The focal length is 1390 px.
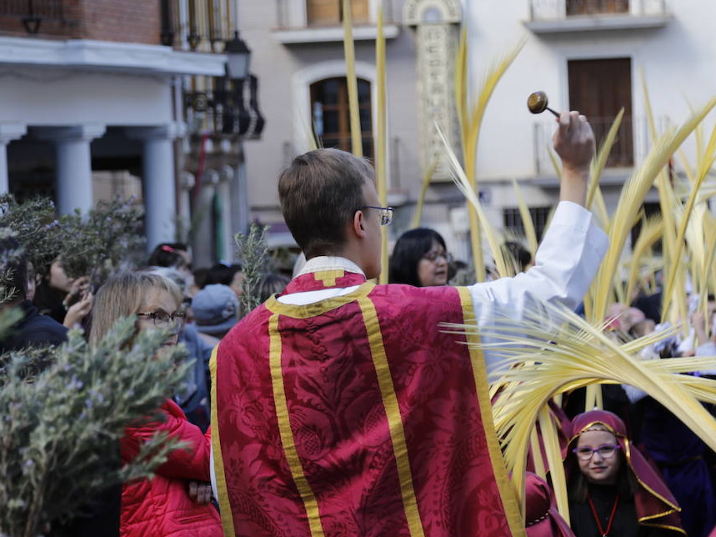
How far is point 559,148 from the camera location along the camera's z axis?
2741mm

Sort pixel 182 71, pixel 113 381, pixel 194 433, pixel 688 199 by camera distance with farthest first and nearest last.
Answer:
pixel 182 71
pixel 688 199
pixel 194 433
pixel 113 381

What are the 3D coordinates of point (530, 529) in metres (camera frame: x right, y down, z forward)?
(0.40, 0.61, 3.23)

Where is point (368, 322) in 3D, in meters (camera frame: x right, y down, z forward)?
(0.02, 0.11, 2.85)

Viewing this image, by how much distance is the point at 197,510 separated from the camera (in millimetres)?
3573

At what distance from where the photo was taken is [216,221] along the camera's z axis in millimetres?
19632

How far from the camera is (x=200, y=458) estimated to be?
345 centimetres

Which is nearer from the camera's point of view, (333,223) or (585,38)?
(333,223)

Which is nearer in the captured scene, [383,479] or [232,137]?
[383,479]

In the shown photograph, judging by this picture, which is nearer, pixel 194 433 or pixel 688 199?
pixel 194 433

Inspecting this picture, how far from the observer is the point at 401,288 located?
9.54ft

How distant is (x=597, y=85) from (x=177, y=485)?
20.8 m

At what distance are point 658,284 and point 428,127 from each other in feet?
36.3

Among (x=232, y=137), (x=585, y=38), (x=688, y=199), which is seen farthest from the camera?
(x=585, y=38)

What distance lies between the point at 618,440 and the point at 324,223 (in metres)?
2.08

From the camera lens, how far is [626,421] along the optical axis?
5.20 m

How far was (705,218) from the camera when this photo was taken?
692cm

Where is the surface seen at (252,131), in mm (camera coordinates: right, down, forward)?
(-1463, -1896, 19238)

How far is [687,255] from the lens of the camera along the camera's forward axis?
9.03m

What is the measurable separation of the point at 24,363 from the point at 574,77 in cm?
2168

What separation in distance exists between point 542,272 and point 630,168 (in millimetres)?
21053

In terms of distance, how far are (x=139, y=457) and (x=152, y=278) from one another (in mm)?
1642

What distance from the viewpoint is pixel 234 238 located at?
448cm
